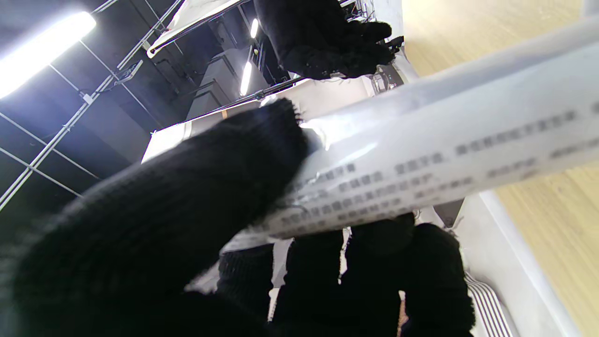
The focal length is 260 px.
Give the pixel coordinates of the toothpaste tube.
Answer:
(445, 155)

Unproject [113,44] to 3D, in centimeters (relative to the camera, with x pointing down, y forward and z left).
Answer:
(-188.9, 356.1, 254.0)

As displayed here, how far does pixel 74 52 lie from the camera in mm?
3071

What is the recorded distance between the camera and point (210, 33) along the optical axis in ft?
15.552

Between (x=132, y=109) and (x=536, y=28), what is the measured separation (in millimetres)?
4380

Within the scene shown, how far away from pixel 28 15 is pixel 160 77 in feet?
5.890

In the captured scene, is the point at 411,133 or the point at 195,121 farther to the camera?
the point at 195,121

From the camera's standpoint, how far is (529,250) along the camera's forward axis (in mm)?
415

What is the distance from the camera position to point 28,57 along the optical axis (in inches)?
80.69

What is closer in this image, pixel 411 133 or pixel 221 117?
pixel 411 133

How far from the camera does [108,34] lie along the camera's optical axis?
11.542ft

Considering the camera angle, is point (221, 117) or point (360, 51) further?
point (221, 117)

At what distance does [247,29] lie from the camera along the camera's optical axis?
476.5cm

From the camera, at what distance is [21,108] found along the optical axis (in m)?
2.520

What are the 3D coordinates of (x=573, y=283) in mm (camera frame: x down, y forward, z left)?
(138, 326, -367)

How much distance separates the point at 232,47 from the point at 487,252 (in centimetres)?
543.2

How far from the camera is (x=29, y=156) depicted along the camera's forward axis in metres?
2.528

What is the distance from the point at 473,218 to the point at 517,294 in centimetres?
14.9

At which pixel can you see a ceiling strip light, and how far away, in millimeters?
(39, 45), 2119 millimeters
